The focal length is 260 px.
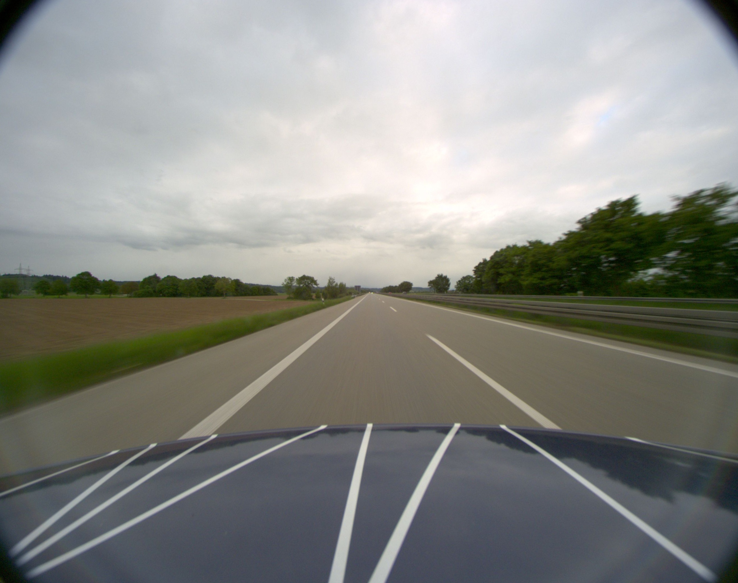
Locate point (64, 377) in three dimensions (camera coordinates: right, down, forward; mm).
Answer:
(-5451, 1470, 4618)

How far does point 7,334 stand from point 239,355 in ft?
110

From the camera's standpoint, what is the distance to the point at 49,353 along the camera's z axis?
53.7 feet

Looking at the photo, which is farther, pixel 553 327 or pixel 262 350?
pixel 553 327

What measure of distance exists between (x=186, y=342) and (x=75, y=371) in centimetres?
319

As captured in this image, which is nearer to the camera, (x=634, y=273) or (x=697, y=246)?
(x=697, y=246)

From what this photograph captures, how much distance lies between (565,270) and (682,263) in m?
14.6

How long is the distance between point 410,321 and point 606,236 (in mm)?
28902

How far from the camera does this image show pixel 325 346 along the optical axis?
8091mm

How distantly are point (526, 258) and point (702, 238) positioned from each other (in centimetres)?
2800

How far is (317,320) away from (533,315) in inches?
464

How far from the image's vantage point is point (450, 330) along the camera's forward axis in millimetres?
10296

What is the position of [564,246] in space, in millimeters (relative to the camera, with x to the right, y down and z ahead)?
(26056, -6465, 34799)

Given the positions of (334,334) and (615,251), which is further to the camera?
(615,251)

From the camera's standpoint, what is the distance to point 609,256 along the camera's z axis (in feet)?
108

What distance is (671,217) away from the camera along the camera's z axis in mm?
22703

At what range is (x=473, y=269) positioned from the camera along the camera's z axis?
66393mm

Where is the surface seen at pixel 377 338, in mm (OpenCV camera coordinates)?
(272, 1574, 9381)

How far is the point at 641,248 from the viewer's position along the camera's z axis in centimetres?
2851

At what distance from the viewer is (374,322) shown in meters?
13.7

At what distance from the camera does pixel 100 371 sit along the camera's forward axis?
5119 mm

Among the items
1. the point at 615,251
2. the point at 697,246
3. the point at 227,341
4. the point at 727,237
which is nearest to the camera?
the point at 227,341

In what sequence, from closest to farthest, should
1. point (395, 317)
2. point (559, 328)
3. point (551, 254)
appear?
1. point (559, 328)
2. point (395, 317)
3. point (551, 254)
